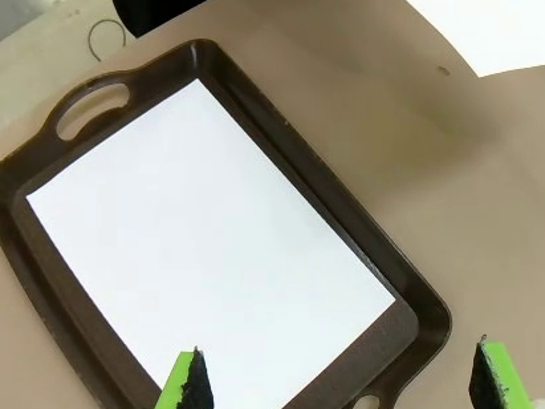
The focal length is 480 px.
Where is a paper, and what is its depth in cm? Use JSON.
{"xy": [186, 235], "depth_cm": 41.8}
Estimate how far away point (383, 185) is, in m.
0.482
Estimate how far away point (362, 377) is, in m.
0.411
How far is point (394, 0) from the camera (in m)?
0.571
